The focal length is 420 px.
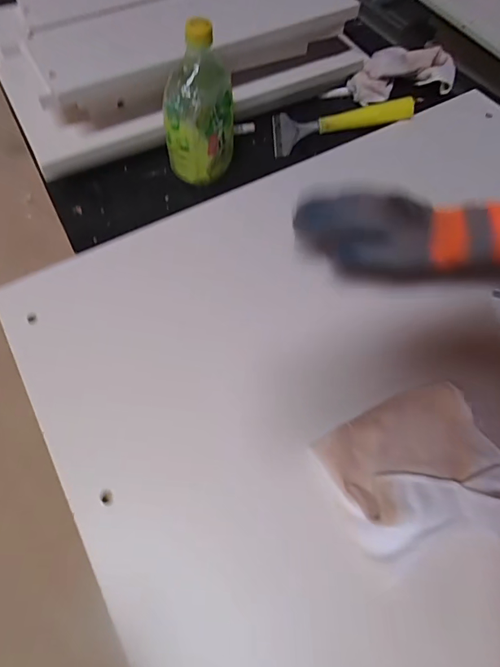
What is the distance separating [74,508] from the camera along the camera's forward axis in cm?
37.1

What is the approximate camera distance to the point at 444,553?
362 mm

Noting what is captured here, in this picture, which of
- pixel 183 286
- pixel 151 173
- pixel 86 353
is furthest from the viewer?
pixel 151 173

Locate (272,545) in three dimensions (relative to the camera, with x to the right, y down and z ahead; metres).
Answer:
(0.019, 0.192, 0.381)

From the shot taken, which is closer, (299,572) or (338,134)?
(299,572)

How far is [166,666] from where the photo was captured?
32.8cm

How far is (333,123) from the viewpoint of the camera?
0.656m

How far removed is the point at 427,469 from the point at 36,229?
162.2 centimetres

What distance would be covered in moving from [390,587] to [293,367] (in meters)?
0.224

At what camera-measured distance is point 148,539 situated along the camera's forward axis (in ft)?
1.222

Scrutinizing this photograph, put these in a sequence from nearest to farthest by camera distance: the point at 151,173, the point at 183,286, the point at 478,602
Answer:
the point at 478,602
the point at 183,286
the point at 151,173

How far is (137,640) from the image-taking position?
333mm

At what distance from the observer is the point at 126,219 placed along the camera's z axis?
58.5 cm

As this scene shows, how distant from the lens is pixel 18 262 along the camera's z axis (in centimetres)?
154.8

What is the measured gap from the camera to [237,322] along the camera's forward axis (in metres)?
0.521

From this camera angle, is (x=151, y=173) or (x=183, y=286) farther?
(x=151, y=173)

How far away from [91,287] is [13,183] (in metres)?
1.311

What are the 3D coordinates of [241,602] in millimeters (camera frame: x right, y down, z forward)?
(-9, 230, 359)

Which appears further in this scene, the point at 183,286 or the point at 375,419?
the point at 183,286

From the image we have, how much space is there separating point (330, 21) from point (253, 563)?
0.707 metres

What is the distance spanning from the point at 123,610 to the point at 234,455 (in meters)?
0.160

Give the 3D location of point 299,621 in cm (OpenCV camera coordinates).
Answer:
(4.0, 24.2, 35.6)

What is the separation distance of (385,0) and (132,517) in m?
2.536
